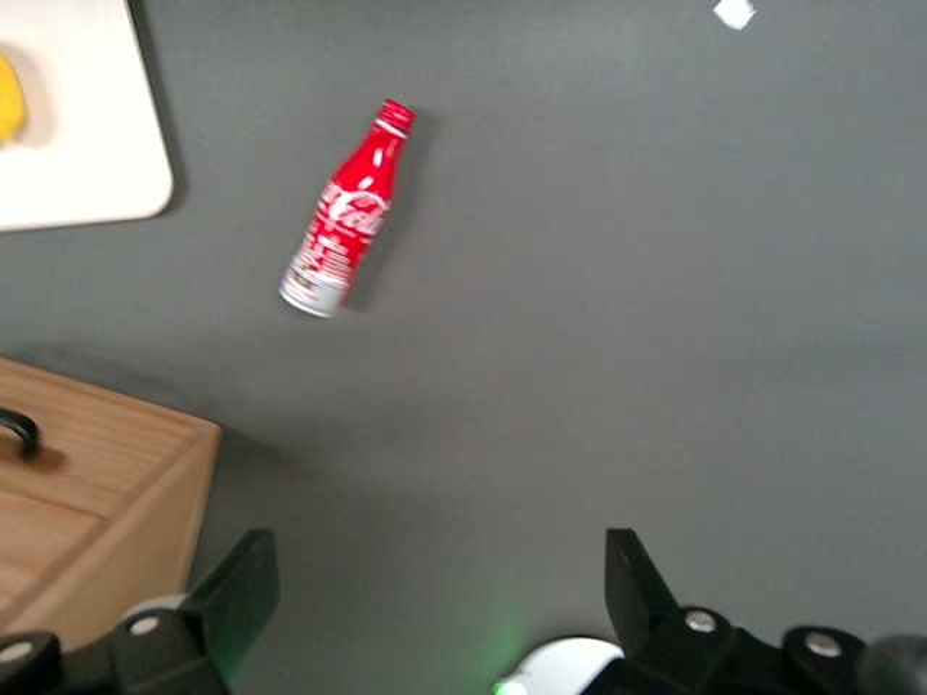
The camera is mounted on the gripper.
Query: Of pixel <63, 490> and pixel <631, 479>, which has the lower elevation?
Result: pixel <631, 479>
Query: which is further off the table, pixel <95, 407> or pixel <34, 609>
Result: pixel <34, 609>
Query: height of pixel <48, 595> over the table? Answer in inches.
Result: 9.2 in
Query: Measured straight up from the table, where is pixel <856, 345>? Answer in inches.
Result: 0.0 in
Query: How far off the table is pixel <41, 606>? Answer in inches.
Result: 9.5 in
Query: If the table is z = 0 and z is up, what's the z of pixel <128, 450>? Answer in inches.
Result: 3.2 in
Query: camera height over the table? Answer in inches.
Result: 20.2 in
